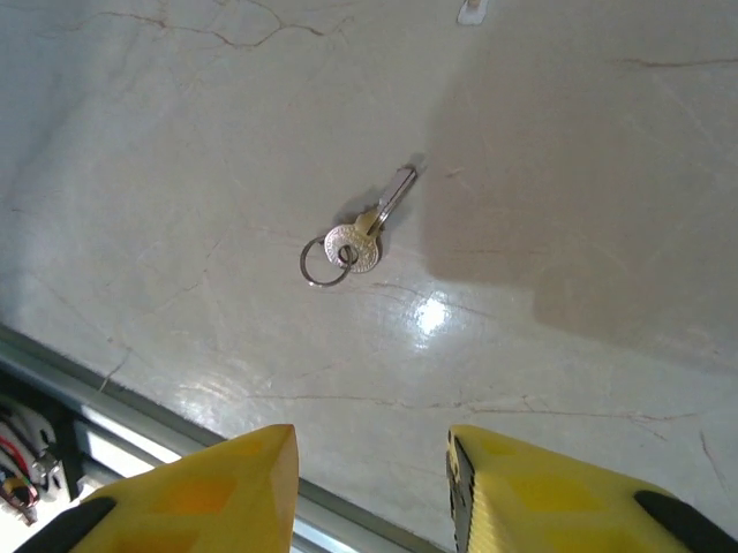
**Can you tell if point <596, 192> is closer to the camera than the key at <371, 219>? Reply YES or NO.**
YES.

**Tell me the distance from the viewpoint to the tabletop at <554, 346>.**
11.3 cm.

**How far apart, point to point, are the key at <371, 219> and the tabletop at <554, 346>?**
5.7 cm.

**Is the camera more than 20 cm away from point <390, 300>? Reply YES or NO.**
NO.

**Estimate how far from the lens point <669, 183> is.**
9.1 cm.

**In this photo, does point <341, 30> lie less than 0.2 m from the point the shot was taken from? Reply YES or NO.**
YES.

